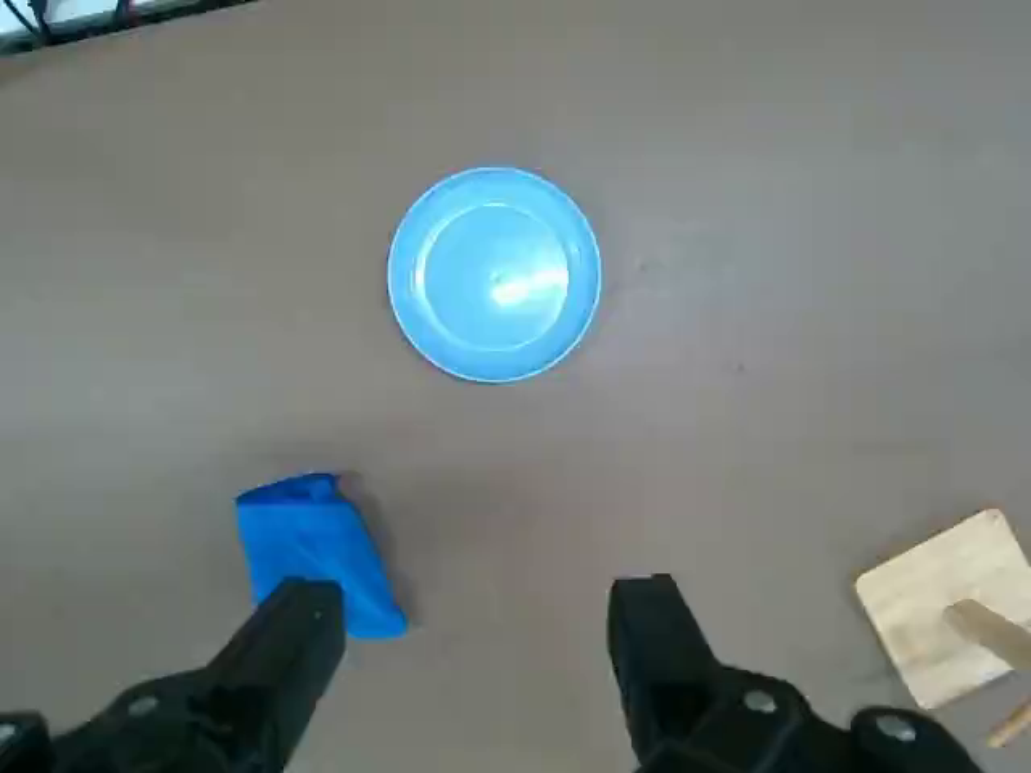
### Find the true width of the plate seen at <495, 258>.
196 millimeters

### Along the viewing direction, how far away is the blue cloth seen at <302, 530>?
588 millimeters

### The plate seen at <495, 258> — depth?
591 millimeters

